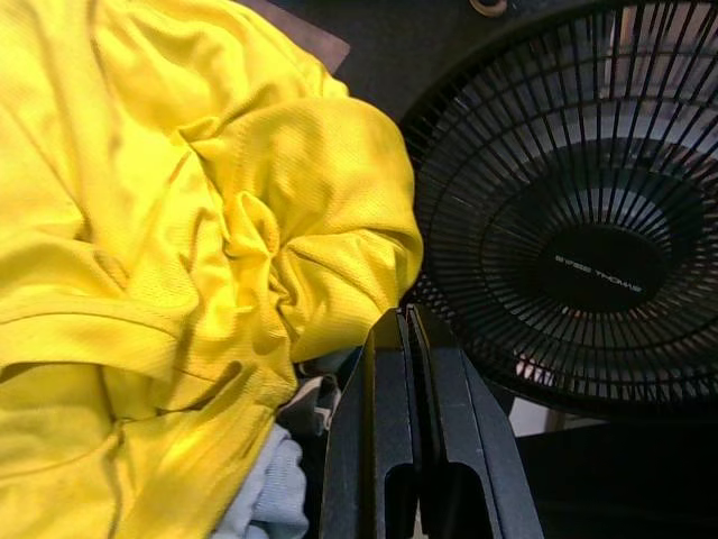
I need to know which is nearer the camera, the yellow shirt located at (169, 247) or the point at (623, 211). The yellow shirt located at (169, 247)
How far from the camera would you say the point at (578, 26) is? 221 mm
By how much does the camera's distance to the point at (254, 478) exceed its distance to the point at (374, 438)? 65 mm
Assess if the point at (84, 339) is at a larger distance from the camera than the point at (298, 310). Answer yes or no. No
